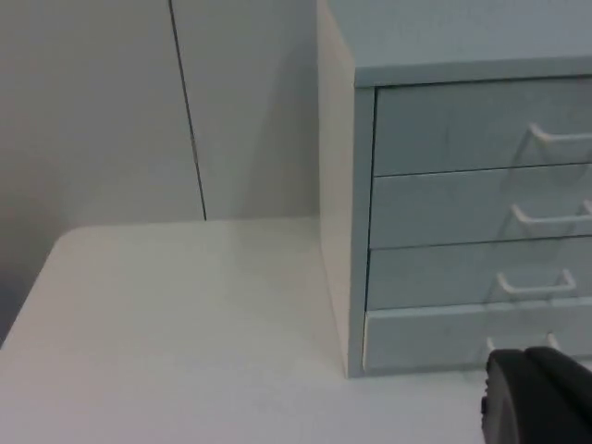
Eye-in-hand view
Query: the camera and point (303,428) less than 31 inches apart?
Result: yes
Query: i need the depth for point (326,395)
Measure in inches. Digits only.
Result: 23.0
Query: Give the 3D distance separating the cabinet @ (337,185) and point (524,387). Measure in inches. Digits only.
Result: 18.4
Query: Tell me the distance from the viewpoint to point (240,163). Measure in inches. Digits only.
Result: 31.6
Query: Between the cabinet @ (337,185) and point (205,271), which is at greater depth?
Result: point (205,271)
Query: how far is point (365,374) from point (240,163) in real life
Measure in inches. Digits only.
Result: 14.0
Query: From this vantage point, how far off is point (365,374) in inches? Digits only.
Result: 23.6
